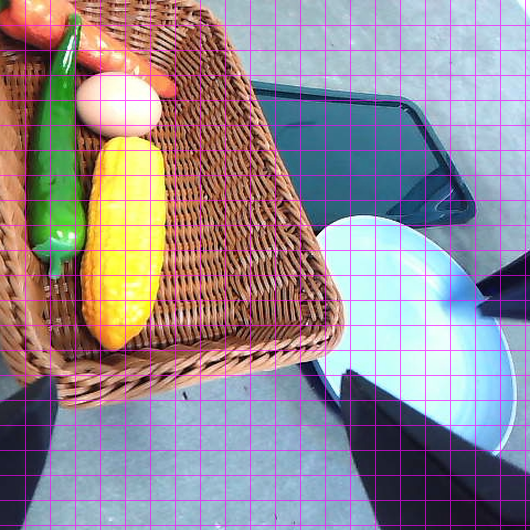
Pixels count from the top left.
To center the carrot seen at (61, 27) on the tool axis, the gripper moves nine centimetres to the left and ten centimetres up.
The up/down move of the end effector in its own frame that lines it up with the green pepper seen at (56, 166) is two centimetres up.
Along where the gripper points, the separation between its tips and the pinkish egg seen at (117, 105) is twenty-five centimetres.
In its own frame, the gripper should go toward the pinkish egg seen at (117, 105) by six centimetres to the left and five centimetres up.
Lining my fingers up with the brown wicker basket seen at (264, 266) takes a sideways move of four centimetres to the right.
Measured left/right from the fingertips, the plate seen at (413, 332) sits seventeen centimetres to the right.
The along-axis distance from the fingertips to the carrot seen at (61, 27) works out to twenty-six centimetres.
